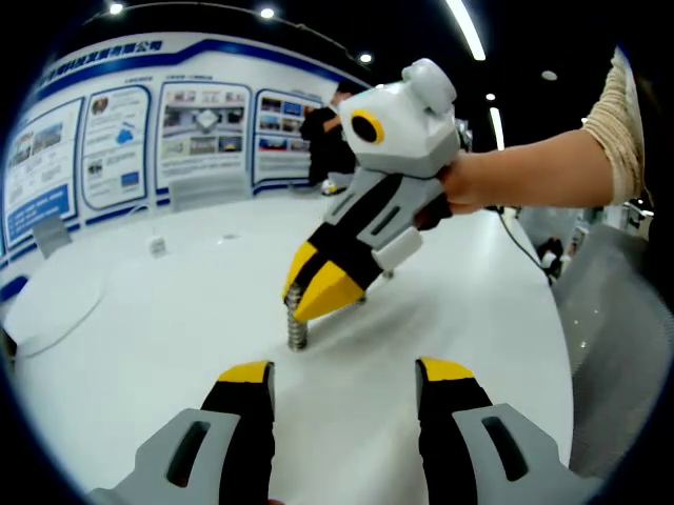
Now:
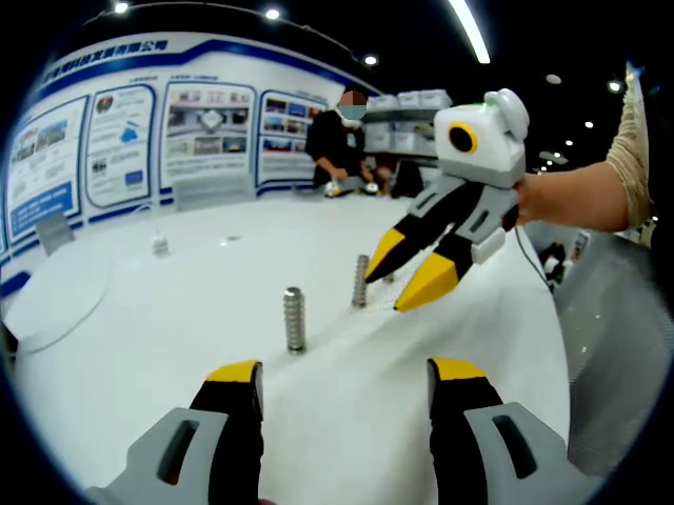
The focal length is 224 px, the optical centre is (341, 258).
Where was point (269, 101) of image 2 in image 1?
[264, 100]
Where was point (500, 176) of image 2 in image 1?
moved
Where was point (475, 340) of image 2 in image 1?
[476, 333]
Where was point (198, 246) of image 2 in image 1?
[195, 245]
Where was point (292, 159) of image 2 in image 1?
[288, 157]
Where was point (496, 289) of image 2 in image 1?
[495, 284]
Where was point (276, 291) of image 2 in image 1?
[272, 289]
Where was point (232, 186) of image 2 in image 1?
[228, 186]
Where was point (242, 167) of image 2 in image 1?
[238, 167]
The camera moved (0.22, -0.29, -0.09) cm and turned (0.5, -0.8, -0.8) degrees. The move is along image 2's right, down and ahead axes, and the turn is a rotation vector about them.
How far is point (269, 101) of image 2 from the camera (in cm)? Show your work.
Same point in image 1: (264, 100)
Lens distortion: too large to triangulate
Estimated depth ≈ 185.1 cm
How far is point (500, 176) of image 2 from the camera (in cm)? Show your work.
Same point in image 1: it moved, so can't triangulate
Estimated depth ≈ 13.1 cm
